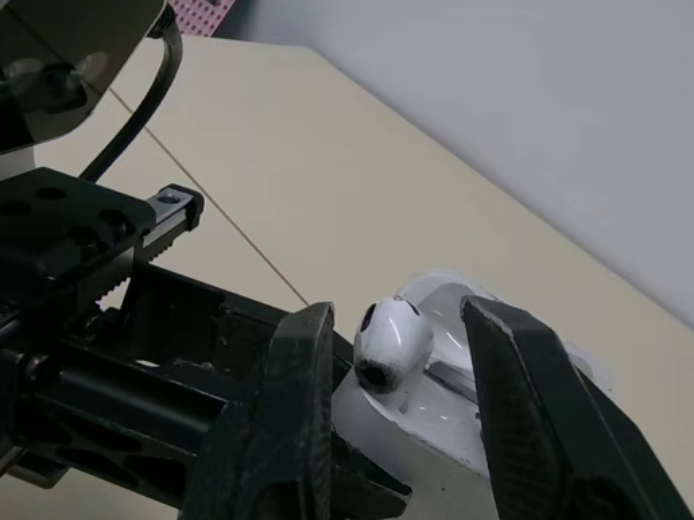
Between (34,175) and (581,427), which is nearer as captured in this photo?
(581,427)

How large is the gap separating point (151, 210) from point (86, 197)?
0.59 inches

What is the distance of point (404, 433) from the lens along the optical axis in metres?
0.09

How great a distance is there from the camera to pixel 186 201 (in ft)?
0.49

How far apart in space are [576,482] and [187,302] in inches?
4.02

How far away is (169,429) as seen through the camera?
0.10m

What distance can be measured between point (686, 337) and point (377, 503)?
0.63 metres

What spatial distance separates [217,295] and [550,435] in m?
0.09

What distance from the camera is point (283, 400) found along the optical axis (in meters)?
0.07

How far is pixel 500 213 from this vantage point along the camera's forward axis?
636mm

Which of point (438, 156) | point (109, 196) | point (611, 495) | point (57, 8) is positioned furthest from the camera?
point (438, 156)

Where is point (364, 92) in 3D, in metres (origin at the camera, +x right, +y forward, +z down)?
(0.026, 0.775, -0.246)

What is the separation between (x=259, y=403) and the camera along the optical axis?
0.07 metres

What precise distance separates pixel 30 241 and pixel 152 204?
0.04 metres

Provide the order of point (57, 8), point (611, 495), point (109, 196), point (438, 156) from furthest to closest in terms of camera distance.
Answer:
point (438, 156) → point (109, 196) → point (57, 8) → point (611, 495)

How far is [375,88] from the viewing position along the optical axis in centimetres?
79.3

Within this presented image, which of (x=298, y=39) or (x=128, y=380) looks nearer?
(x=128, y=380)

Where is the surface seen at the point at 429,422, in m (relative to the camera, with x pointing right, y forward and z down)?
(0.015, 0.096, 0.030)

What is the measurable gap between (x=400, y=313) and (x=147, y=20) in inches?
3.06

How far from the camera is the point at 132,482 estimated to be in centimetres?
10.4

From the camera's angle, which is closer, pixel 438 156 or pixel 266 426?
pixel 266 426

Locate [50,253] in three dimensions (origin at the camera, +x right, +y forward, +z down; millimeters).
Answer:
(-56, 100, -1)

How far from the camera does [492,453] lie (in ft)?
0.26
